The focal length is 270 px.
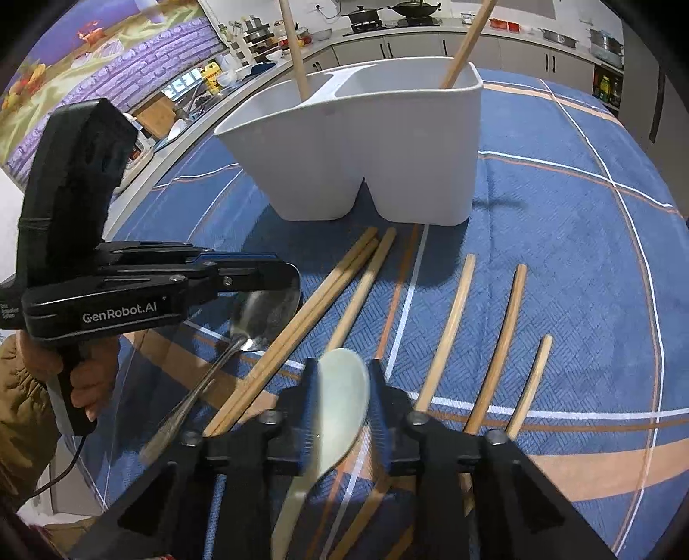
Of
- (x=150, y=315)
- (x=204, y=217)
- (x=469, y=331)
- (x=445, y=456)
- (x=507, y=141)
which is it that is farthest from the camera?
(x=204, y=217)

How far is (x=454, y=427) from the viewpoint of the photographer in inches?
4.08

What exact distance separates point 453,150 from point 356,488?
16.7 centimetres

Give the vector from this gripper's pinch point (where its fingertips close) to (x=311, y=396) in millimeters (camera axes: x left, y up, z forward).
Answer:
(12, -1, -34)

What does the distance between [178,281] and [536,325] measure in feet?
0.560

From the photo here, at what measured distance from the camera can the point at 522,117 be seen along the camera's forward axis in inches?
7.58

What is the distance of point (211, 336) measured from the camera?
6.77 inches

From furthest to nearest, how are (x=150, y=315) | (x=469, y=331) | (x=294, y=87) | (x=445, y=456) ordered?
(x=294, y=87) → (x=469, y=331) → (x=150, y=315) → (x=445, y=456)

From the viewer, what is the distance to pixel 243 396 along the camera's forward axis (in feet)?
0.468

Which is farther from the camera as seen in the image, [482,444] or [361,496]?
[361,496]

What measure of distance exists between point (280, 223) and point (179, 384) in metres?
0.148

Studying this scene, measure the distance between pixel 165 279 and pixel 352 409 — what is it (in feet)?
0.330

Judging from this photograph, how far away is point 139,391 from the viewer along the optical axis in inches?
6.74

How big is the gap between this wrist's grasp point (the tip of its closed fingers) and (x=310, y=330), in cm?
3.4

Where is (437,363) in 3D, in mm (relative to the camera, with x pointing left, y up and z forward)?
(-46, -31, 116)

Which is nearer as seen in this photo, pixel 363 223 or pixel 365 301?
pixel 365 301

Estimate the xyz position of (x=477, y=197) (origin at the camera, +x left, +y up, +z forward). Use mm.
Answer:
(-97, 71, 159)

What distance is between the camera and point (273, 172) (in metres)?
0.150

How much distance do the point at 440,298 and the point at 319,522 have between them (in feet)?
0.444

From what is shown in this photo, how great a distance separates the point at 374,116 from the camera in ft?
0.318

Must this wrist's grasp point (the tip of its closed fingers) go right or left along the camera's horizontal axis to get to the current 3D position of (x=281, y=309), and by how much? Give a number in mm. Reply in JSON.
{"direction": "left", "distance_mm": 37}

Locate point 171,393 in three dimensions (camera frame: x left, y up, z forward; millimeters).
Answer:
(127, -72, 160)

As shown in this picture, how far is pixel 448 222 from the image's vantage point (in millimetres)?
151

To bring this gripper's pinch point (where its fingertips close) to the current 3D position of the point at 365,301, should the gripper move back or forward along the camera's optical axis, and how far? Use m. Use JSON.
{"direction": "forward", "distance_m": 0.020}

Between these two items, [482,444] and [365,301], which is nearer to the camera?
[482,444]

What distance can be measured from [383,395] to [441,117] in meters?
0.116

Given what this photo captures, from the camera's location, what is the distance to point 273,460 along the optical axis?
0.204 ft
